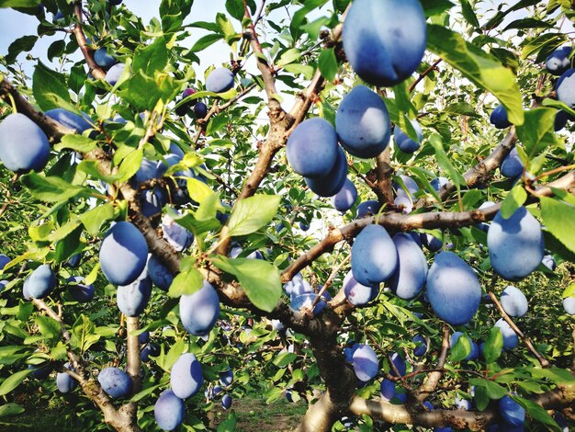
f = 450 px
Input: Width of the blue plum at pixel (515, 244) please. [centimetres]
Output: 3.8
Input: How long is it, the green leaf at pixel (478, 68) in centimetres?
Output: 6.2
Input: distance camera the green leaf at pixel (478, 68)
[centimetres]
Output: 21.5
